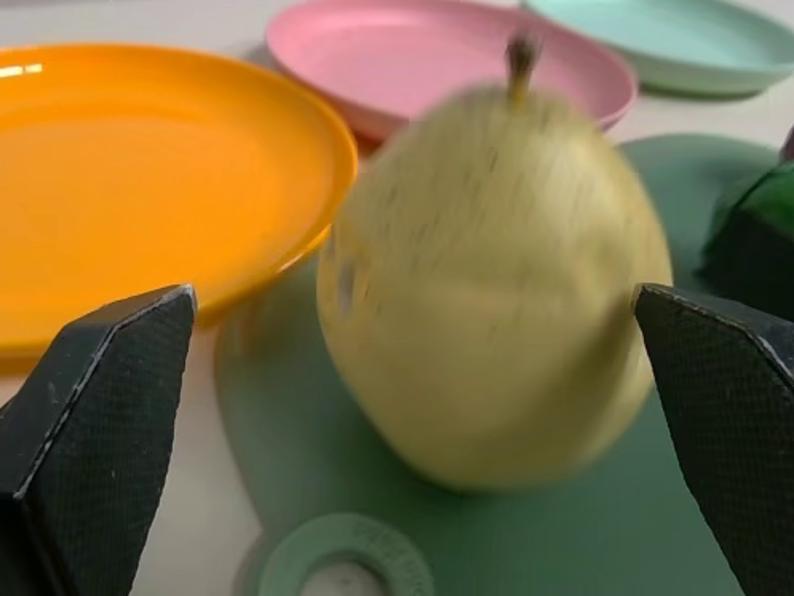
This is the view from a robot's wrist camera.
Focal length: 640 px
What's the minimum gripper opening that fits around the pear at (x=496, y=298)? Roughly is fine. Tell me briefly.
I'd say 7 cm.
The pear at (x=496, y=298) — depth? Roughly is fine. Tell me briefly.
The camera is 10 cm from the pear at (x=496, y=298).
